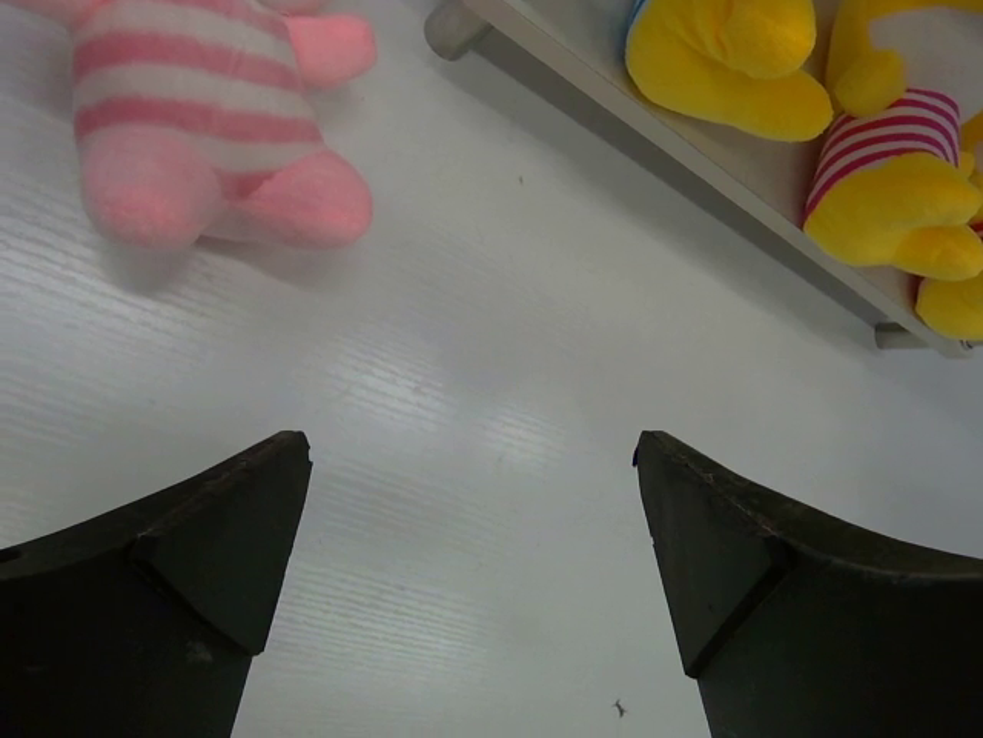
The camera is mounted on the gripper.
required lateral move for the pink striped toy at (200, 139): Left
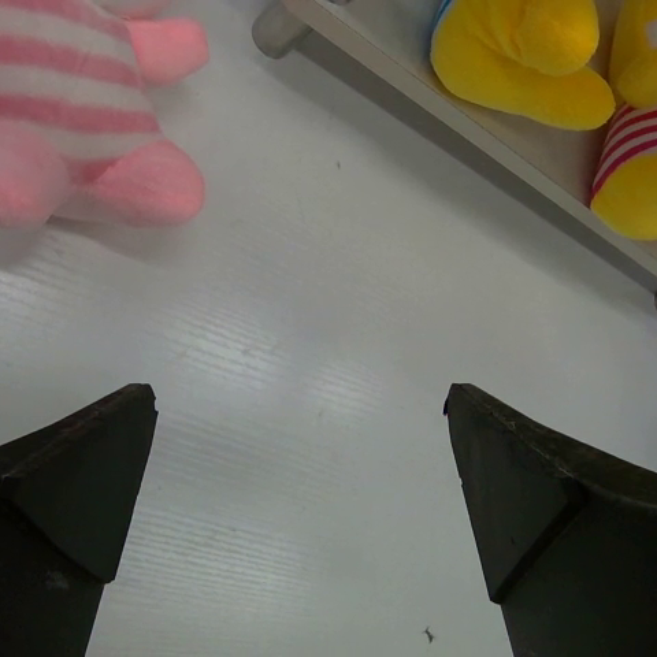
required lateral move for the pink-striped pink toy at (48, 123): Left
